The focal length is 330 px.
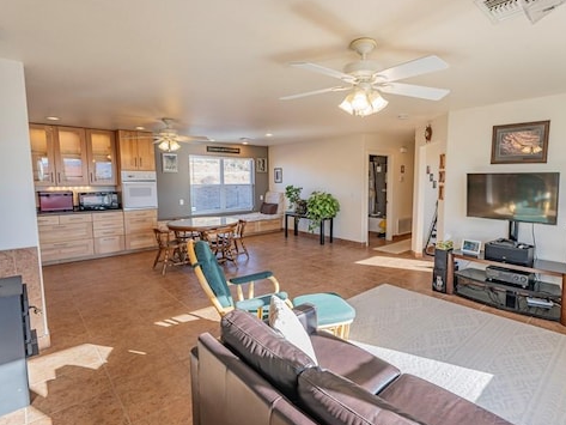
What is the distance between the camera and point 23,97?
291 cm

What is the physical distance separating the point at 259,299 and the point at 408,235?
6.06 m

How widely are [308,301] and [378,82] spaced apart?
1846 mm

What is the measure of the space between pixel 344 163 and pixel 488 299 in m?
4.32

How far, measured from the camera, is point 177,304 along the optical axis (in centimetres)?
411

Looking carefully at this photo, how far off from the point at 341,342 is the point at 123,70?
2870mm

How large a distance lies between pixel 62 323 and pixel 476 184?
496 centimetres

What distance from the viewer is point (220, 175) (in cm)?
884

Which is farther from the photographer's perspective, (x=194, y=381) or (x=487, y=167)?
(x=487, y=167)

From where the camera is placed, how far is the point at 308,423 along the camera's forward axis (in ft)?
3.53

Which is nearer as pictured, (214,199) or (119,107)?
(119,107)

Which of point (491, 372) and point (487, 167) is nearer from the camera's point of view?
point (491, 372)

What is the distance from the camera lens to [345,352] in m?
1.97

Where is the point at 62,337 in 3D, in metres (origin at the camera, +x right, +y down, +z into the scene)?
(-2.06, 1.18, 3.41)

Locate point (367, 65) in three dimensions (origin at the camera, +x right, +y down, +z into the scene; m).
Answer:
(0.56, -0.96, 2.07)

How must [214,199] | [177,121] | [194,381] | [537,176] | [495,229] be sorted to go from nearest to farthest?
[194,381]
[537,176]
[495,229]
[177,121]
[214,199]

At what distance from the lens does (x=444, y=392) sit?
1567 millimetres

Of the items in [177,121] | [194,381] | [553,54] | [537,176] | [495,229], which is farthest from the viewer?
[177,121]

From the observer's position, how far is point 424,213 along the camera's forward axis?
6132 millimetres

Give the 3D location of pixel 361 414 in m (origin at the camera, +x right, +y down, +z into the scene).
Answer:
(0.26, 0.65, 1.03)

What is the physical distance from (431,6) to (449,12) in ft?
0.45

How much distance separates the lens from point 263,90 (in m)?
3.51

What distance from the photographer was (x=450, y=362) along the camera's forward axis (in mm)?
2565
